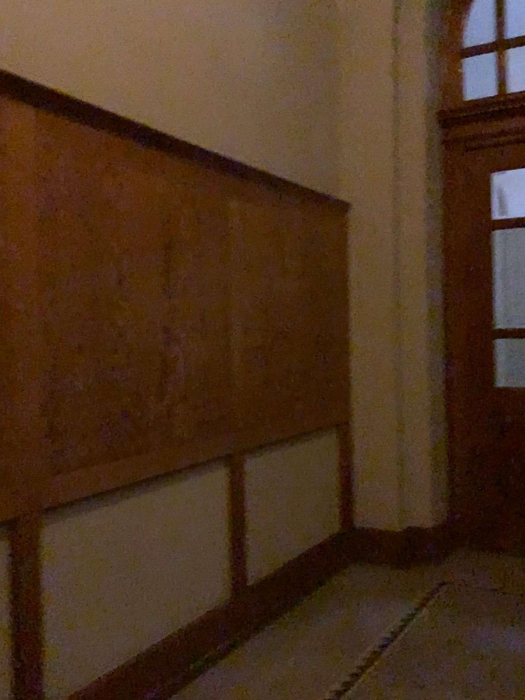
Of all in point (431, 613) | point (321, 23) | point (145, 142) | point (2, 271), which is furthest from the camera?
point (321, 23)

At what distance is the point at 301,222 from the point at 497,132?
149 centimetres

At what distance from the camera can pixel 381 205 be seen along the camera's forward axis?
441 cm

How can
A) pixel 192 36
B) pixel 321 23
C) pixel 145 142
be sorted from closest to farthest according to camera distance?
pixel 145 142, pixel 192 36, pixel 321 23

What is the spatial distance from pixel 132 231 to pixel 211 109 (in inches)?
36.6

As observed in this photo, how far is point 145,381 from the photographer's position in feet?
9.20

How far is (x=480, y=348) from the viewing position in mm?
4602

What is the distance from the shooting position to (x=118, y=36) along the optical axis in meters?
2.71

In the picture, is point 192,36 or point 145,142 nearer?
point 145,142

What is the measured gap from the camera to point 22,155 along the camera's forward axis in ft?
7.35

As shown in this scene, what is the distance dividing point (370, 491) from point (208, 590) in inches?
61.3

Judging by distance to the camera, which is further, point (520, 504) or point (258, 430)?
point (520, 504)

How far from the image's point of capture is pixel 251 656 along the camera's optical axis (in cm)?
316

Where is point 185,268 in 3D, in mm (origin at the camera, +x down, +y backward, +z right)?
(-353, -3047, -335)

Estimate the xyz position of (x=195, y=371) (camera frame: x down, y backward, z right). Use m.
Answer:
(0.09, -3.12, -0.30)

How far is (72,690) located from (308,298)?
7.89ft

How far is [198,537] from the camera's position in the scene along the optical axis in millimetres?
3183

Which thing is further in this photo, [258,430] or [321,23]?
[321,23]

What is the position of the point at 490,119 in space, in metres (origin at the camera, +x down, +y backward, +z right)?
(-1.48, -4.52, 1.46)

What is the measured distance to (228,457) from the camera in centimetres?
338

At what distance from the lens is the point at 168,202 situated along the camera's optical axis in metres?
2.94

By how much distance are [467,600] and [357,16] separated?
11.4 ft

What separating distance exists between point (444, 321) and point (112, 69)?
2.81 meters
